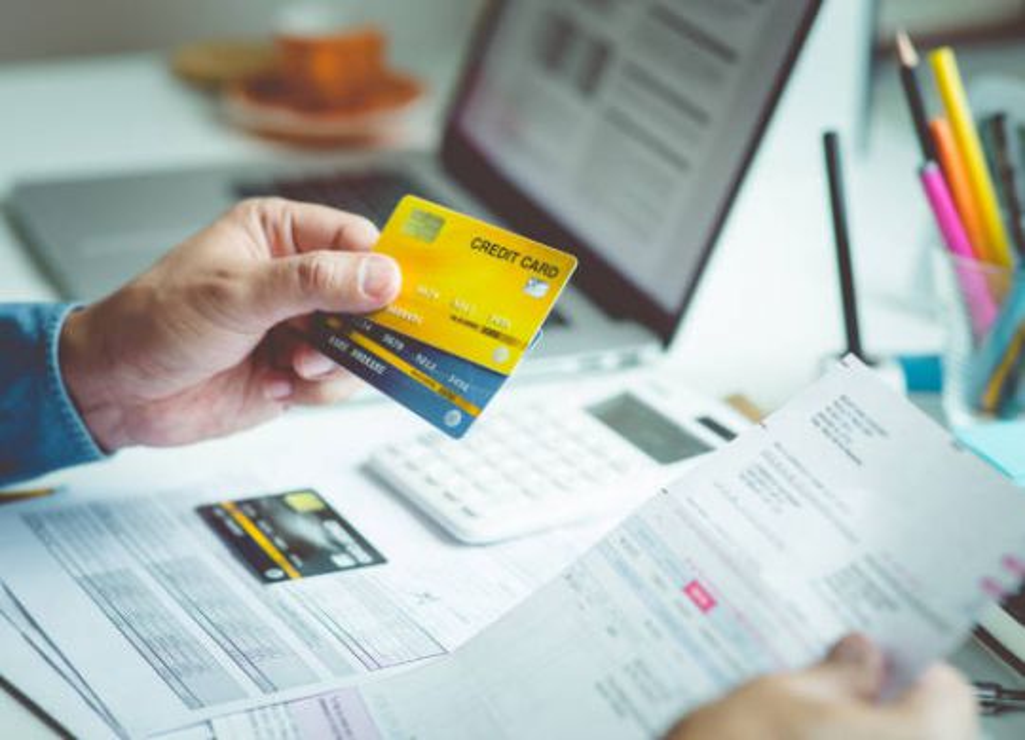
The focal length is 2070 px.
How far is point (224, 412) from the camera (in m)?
1.061
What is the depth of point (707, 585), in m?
0.856
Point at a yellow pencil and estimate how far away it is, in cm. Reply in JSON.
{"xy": [972, 156], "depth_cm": 108.6}
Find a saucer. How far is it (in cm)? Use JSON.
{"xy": [319, 122], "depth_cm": 153.4}
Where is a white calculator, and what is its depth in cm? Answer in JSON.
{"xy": [555, 458], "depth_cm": 104.5}
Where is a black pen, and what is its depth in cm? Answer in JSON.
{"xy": [843, 245], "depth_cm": 105.8}
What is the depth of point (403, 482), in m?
1.030
